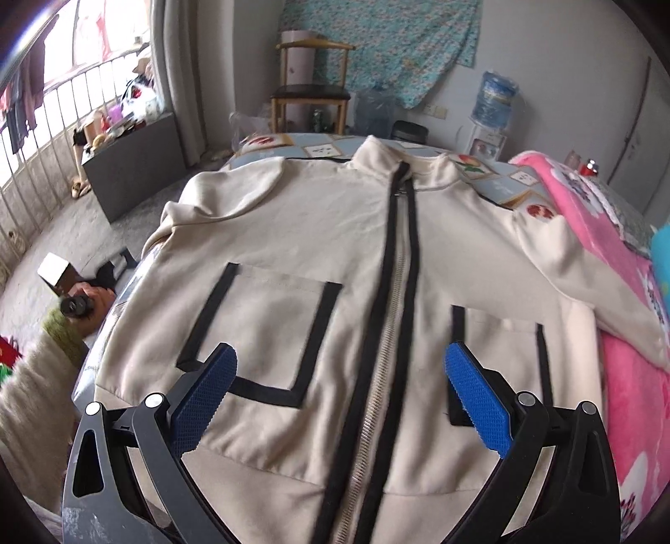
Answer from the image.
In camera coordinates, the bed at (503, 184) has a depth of 456 mm.
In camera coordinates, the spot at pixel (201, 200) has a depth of 276 mm.
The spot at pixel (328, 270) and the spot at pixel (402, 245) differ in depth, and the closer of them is the spot at pixel (328, 270).
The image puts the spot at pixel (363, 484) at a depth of 128 mm.
